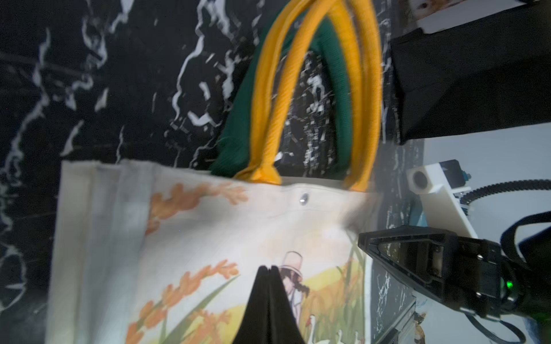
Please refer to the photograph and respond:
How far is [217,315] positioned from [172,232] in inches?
2.84

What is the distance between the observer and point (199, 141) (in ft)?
0.455

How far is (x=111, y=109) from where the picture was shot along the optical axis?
0.350ft

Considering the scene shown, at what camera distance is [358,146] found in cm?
22.7

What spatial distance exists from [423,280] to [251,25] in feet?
0.913

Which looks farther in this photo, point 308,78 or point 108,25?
point 308,78

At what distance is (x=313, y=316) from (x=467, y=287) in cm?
15.0

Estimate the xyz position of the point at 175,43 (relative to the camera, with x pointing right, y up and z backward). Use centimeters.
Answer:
(-6.1, 7.6, -12.6)

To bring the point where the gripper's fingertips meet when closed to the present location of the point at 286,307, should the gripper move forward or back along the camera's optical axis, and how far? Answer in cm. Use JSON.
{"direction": "back", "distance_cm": 2.8}

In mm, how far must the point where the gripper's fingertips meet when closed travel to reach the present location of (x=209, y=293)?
63

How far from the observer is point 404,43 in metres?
0.362

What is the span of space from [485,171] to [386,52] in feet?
1.522

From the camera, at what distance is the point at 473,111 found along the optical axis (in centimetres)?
35.2

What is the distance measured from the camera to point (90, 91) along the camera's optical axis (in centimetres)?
10.1

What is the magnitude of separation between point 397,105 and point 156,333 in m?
0.508

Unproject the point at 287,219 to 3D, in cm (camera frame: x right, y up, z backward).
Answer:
(1.6, -4.3, -17.0)

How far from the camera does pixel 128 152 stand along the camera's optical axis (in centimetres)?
11.2

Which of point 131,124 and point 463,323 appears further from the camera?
point 463,323

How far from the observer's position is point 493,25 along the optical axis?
12.03 inches

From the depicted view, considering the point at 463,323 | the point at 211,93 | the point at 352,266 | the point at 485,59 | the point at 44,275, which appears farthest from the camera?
the point at 463,323

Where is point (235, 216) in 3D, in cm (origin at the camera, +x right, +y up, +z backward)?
(-2.4, -3.2, -13.5)

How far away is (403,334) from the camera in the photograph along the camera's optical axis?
517mm

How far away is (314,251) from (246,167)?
0.132 m

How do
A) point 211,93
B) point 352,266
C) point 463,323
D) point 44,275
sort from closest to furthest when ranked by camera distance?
point 44,275 → point 211,93 → point 352,266 → point 463,323

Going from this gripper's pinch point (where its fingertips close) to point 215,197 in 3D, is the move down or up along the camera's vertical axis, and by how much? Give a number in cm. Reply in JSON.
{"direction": "up", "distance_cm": 3.3}

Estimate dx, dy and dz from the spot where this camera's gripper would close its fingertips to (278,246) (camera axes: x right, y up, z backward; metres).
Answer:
(0.008, -0.015, -0.076)

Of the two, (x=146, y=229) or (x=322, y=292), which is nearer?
(x=146, y=229)
